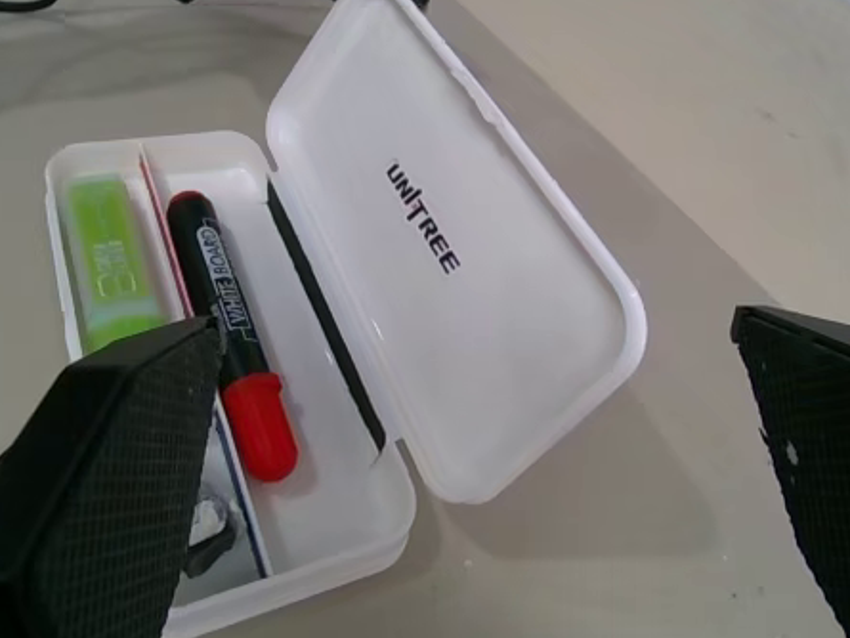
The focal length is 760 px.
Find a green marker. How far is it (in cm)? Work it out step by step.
Pixel: (119, 304)
Edges: (75, 268), (141, 248)
Span in pixels = √((141 - 75)² + (268 - 248)²) = 69 px
Physical span ≈ 2.4 cm
Depth = focal length · physical span / span in pixels = 760 · 2.4 / 69 = 26.4 cm
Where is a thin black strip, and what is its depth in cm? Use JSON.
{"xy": [302, 266], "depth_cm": 29.9}
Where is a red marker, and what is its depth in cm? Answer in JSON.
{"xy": [251, 390], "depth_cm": 24.5}
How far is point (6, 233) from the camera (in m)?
0.293
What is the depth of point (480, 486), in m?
0.225
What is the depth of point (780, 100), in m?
0.490
